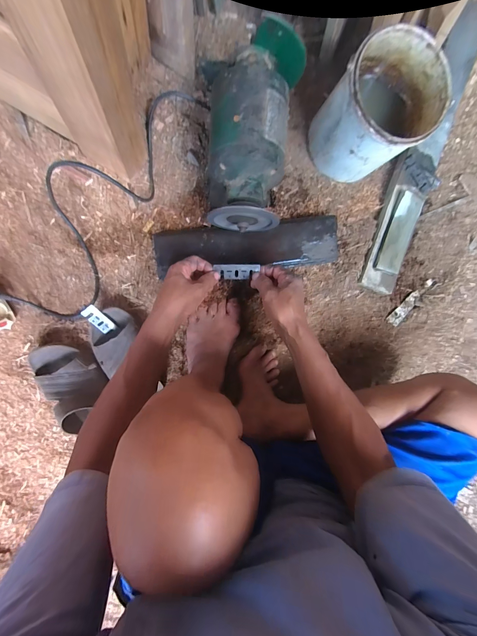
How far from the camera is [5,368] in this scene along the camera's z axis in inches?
23.42

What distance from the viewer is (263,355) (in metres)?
0.625

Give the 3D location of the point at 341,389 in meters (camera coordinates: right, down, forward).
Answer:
(0.146, 0.101, 0.399)

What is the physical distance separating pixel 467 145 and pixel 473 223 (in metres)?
0.185

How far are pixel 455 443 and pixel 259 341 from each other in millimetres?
371

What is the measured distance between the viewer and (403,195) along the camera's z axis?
2.001 feet

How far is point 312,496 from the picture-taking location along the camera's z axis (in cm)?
38.3

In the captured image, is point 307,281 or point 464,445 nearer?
point 464,445

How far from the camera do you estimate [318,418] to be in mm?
411

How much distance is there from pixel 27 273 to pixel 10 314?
0.089m

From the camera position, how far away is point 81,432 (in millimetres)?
375

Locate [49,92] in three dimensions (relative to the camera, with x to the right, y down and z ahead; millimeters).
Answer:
(-279, -333, 418)

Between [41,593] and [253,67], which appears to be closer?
[41,593]

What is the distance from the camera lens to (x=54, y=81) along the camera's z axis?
0.388 m

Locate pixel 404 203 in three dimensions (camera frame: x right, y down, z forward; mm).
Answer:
(358, -247, 609)

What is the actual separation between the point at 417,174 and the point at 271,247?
37.2 cm

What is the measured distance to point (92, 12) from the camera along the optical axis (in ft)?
1.013

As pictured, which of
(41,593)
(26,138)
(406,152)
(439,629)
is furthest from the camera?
(406,152)

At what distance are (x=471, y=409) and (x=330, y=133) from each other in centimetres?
53.7

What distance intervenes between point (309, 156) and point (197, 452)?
641mm

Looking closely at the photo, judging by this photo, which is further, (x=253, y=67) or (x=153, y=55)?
(x=153, y=55)

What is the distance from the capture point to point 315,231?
23.24 inches

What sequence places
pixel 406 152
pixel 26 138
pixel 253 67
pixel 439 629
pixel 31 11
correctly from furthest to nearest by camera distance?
pixel 406 152 > pixel 26 138 > pixel 253 67 > pixel 31 11 > pixel 439 629
